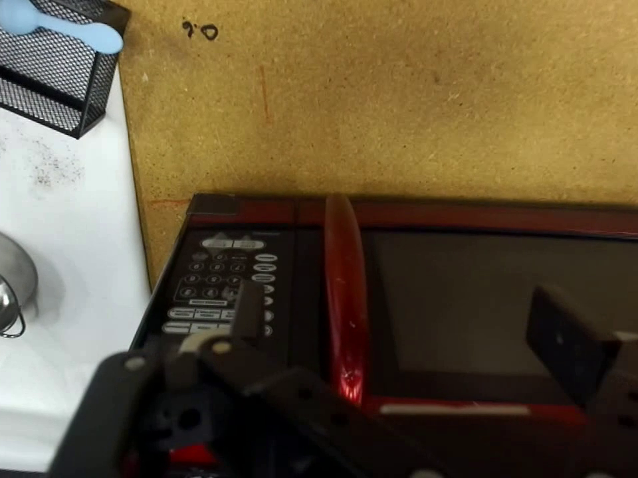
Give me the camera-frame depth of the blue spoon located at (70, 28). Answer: 35.5 centimetres
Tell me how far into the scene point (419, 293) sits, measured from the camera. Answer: 36.4 centimetres
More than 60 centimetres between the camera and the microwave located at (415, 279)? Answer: Nope
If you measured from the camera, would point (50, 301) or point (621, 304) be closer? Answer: Point (621, 304)
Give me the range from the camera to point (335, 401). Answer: 9.0 centimetres
